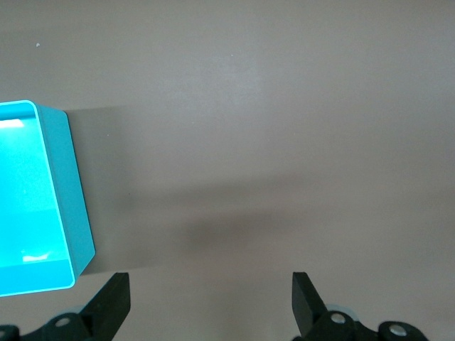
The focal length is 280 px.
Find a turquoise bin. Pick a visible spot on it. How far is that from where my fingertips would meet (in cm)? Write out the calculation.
Where the fingertips would meet: at (212, 277), depth ≈ 16.4 cm
Turquoise bin: at (46, 241), depth ≈ 56.8 cm
Ahead = object depth - fingertip depth = 56.8 - 16.4 = 40.4 cm
Right of the fingertips ≈ -37.1 cm
Down from the fingertips ≈ 7.9 cm
Distance = sqrt(ahead^2 + right^2 + down^2) = sqrt(40.4^2 + (-37.1)^2 + 7.9^2) = 55.4 cm
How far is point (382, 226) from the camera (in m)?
0.576
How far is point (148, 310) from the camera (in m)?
0.602
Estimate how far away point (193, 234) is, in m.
0.572
